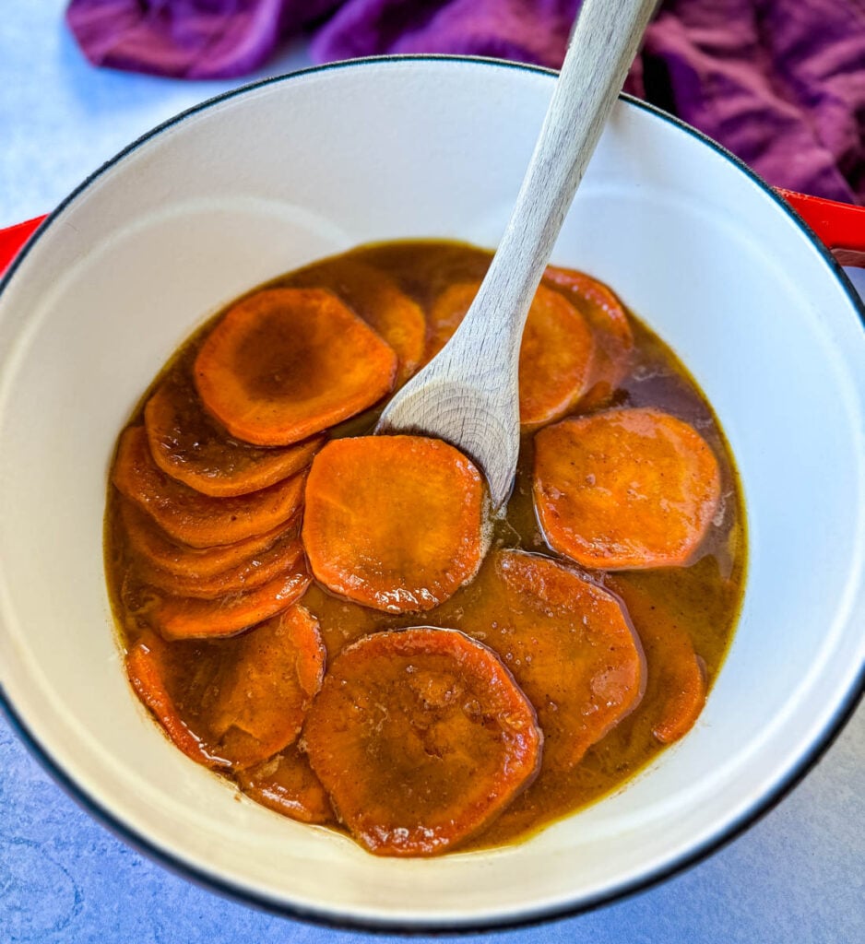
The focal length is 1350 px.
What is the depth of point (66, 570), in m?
0.391
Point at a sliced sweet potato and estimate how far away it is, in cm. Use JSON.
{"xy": [420, 740], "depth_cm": 37.7}
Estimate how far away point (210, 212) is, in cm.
43.0
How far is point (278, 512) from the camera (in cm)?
40.7
